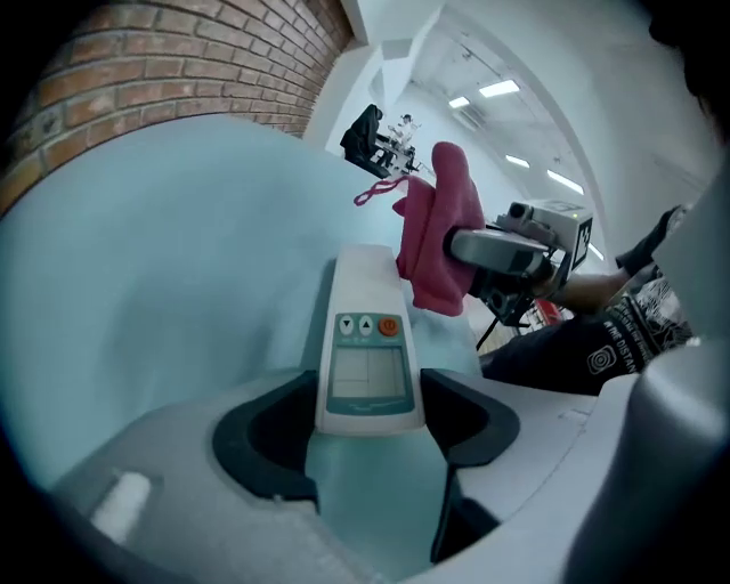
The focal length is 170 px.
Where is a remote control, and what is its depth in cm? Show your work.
Position in the image: (366, 343)
Endpoints: (323, 340), (412, 340)
Apparent size = 412 - 323 = 89 px
Physical size ≈ 5.2 cm
Depth = focal length · physical size / apparent size = 170 · 5.2 / 89 = 9.9 cm
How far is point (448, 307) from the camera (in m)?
0.138
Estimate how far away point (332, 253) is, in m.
0.183
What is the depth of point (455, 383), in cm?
6.2
